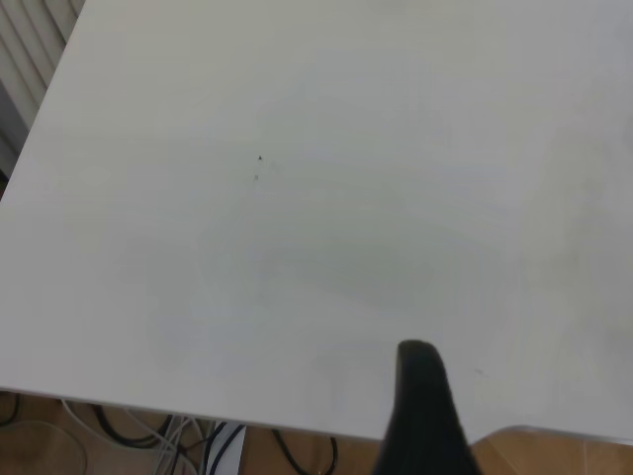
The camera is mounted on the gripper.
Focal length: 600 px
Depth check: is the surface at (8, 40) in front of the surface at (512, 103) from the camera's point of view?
No.
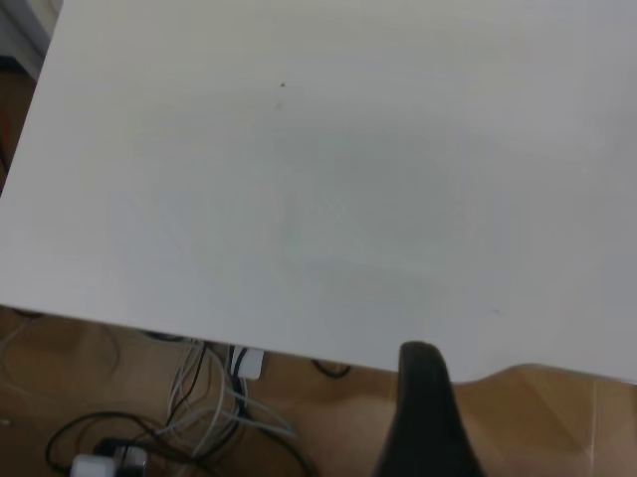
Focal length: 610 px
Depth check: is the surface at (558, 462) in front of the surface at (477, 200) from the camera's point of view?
No.
